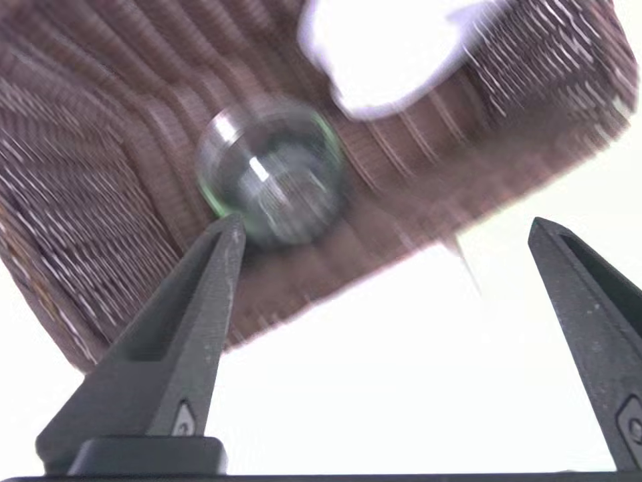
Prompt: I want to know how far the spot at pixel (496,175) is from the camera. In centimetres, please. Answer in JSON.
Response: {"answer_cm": 19.7}

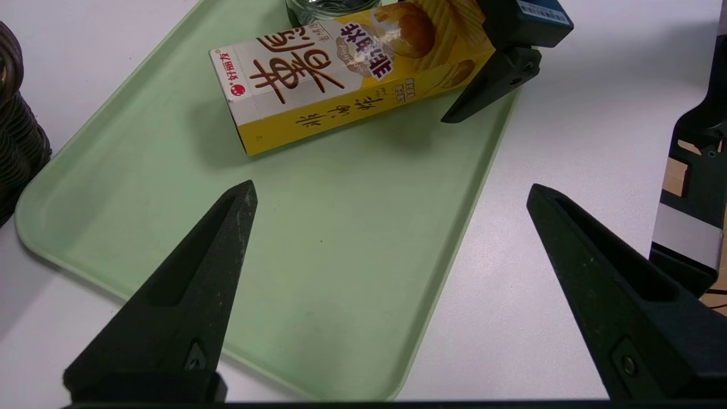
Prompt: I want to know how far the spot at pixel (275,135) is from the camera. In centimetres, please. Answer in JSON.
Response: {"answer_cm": 24.5}

